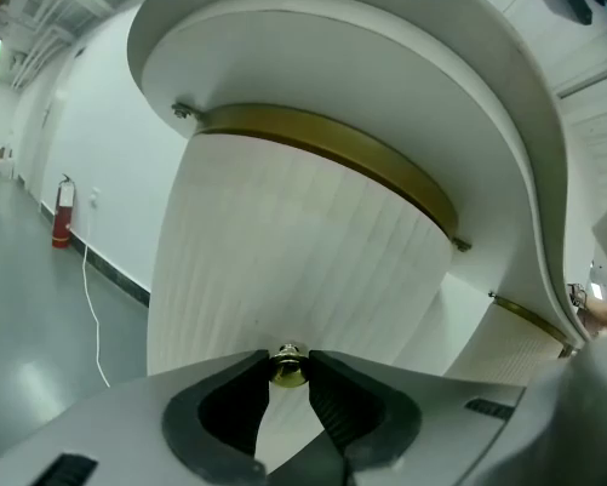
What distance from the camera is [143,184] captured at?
646 millimetres

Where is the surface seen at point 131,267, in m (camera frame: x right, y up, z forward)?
(-0.863, -0.103, 0.693)

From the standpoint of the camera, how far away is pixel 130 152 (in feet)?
2.076

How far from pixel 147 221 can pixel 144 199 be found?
0.334 feet

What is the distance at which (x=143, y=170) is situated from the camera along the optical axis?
25.21 inches

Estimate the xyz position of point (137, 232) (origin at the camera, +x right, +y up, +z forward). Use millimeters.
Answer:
(-774, 70, 669)

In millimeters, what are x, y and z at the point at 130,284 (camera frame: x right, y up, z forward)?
(-906, -197, 707)

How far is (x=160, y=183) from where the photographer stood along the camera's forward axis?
2.106 feet

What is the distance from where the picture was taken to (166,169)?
0.637 m

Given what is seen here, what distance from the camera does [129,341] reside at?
0.524 meters

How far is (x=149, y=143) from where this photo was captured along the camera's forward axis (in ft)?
2.063

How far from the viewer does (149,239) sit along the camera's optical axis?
0.669 metres

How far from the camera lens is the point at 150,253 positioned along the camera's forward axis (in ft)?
2.224
